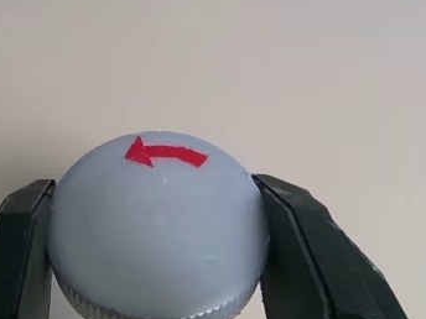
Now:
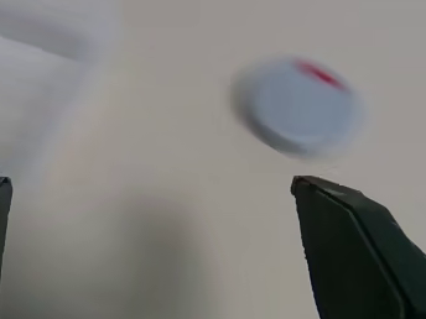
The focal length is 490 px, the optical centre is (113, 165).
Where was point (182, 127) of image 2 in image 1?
out of view
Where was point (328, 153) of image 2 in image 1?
out of view
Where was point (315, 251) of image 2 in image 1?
on the gripper
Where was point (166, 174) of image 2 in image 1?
out of view
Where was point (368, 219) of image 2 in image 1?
on the gripper
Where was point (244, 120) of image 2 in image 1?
out of view
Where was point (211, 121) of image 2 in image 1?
out of view
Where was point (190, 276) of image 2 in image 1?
out of view
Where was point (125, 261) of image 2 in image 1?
out of view
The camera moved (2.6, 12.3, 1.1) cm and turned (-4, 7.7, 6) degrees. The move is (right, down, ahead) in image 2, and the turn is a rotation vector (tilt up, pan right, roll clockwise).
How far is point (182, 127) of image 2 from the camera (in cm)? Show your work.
Match in image 1: out of view, so can't triangulate
Estimated depth ≈ 18.7 cm
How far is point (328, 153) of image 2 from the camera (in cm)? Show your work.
Match in image 1: out of view, so can't triangulate
Estimated depth ≈ 17.7 cm
